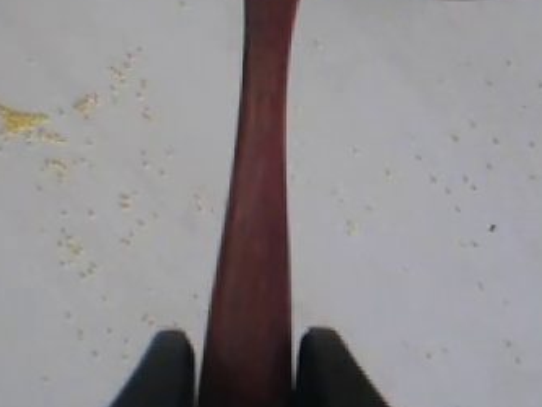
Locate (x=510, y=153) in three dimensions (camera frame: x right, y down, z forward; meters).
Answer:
(0.100, -0.021, 0.338)

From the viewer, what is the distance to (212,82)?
1.091 feet

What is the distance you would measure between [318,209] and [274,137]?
9.07 inches

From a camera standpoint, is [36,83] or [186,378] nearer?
[186,378]

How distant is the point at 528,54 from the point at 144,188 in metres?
0.17

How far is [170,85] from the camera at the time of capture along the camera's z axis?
1.090 ft

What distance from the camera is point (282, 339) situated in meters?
0.10

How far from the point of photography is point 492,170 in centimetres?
33.9

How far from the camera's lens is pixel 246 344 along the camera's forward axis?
0.331 ft

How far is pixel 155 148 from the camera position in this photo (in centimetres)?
33.4

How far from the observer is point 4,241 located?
0.34 meters

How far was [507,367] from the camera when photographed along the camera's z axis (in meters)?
0.34

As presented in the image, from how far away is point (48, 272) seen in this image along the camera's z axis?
337 mm

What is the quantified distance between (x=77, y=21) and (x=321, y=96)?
0.348 ft

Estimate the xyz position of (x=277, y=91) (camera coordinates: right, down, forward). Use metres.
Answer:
(0.001, -0.015, 0.110)

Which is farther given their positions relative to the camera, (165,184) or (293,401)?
(165,184)

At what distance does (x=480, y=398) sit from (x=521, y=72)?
0.451 ft

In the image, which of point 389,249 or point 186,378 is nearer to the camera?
point 186,378

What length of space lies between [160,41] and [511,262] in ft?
0.57

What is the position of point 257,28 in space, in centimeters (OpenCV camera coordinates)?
(-0.2, -2.5, 11.2)
